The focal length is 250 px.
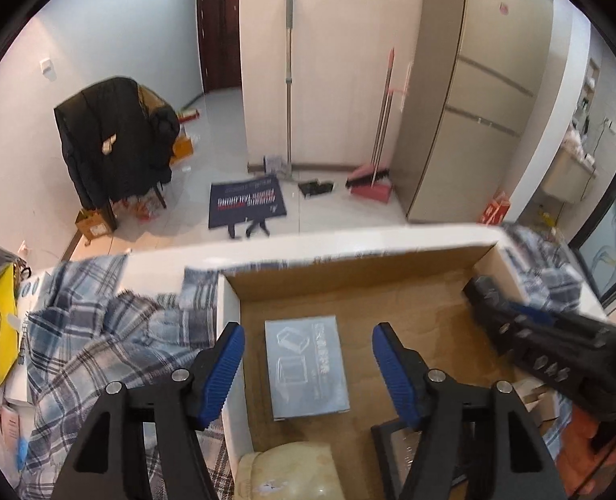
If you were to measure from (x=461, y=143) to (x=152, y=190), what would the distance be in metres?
1.746

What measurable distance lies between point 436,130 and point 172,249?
1.130 m

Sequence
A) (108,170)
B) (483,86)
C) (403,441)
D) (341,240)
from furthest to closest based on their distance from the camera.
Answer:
(108,170)
(483,86)
(341,240)
(403,441)

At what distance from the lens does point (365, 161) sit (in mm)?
1525

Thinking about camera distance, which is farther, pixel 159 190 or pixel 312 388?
pixel 159 190

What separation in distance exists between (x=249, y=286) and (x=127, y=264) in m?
0.160

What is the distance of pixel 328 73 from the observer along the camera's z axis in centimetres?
107.7

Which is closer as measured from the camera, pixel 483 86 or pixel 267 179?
pixel 483 86

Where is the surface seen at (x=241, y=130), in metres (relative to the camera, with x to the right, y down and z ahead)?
(-0.614, -1.117, 2.055)

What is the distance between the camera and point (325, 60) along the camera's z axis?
40.21 inches

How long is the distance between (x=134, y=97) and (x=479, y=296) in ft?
4.286

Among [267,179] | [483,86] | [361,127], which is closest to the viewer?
[483,86]

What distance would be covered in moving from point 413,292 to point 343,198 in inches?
50.77

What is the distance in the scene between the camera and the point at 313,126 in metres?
1.338

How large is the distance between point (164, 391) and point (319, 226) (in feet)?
4.050

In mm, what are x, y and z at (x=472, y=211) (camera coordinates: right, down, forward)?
(985, -244, 1232)

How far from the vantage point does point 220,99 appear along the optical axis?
2.854 meters

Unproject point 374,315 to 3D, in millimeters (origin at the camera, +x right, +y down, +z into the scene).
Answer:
(51, 50, 179)

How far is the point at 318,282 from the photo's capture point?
17.6 centimetres

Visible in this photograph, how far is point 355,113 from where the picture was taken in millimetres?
1262

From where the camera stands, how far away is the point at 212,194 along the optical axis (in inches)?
56.16

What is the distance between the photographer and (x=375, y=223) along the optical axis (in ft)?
4.294

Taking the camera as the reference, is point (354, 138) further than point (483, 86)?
Yes
